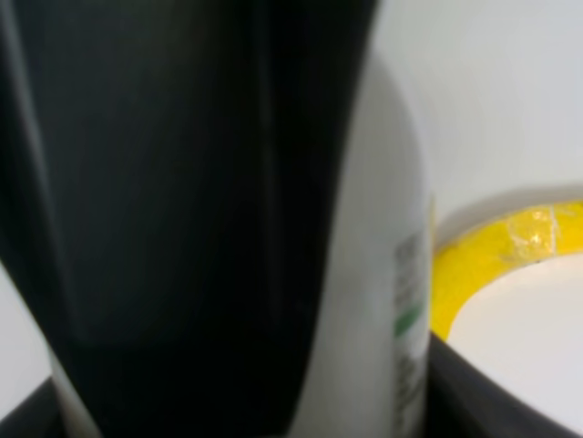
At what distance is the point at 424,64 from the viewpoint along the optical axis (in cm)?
30.1

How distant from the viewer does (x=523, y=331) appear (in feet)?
1.057

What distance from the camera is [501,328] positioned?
321 mm

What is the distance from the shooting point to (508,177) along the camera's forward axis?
0.313m

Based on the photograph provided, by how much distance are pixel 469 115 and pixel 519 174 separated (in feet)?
0.145

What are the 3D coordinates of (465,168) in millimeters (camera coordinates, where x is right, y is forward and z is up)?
(93, 310, 34)

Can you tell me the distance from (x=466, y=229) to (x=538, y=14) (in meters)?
0.121

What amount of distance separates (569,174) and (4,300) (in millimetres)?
313

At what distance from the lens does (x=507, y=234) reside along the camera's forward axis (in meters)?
0.289

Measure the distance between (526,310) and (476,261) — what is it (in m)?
0.062

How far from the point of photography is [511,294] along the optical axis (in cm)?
32.5

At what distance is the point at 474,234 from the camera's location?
0.292m

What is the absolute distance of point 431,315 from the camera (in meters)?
0.285

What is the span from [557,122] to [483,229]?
0.077 m

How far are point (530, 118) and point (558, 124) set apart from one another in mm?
17

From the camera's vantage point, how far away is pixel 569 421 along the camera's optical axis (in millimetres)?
318

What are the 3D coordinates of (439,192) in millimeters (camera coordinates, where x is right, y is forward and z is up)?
(79, 310, 21)

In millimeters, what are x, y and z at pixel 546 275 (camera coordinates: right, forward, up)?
(145, 327, -26)
